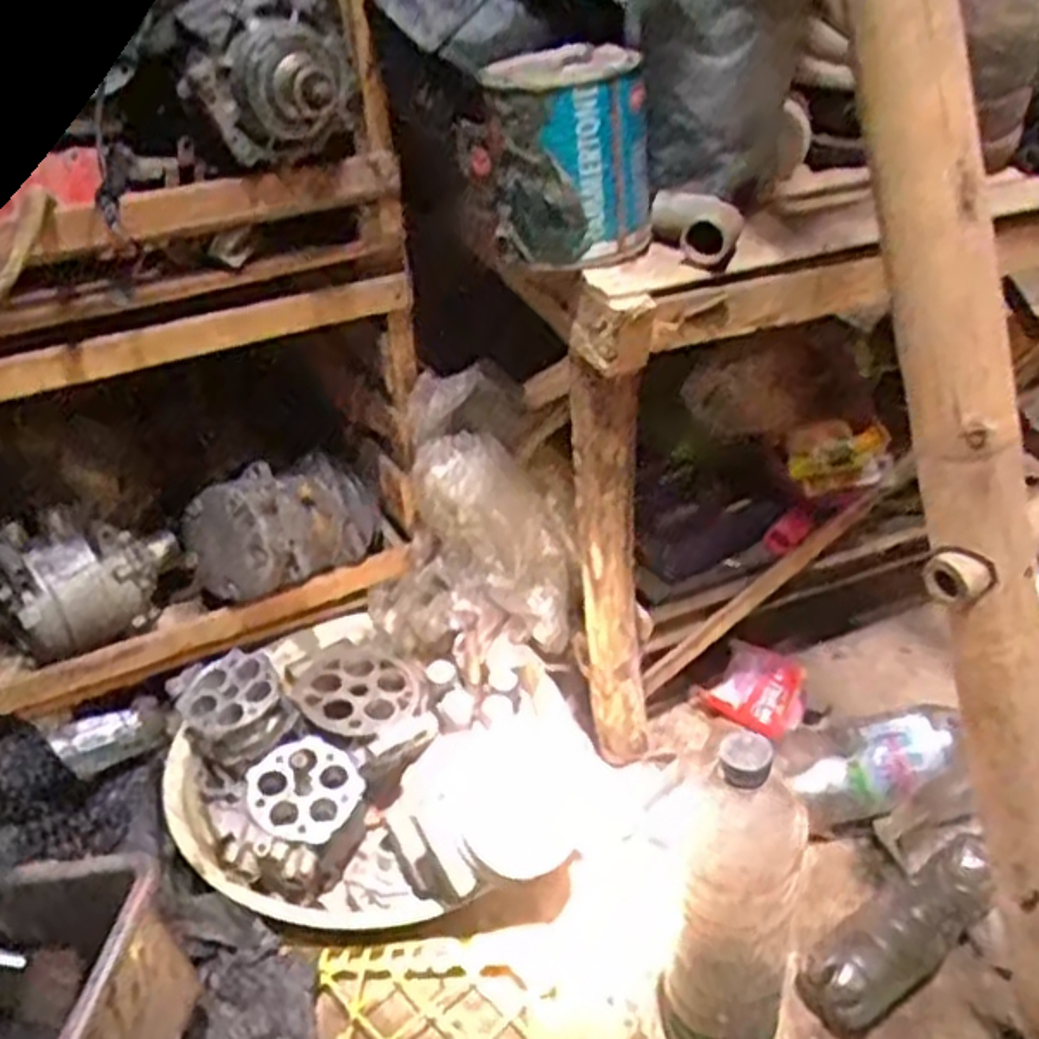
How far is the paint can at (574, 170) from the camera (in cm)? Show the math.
Edge pixels: (563, 45), (563, 268)
True size ≈ 15.6 cm
Apparent size = 268 - 45 = 223 px
Focal length ≈ 1060 px
Depth = focal length · true size / apparent size = 1060 · 15.6 / 223 = 74.2 cm
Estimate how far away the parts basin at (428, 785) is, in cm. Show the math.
Edge pixels: (239, 906), (527, 646)
True size ≈ 36.5 cm
Apparent size = √((527 - 239)² + (906 - 646)²) = 388 px
Depth = focal length · true size / apparent size = 1060 · 36.5 / 388 = 99.7 cm
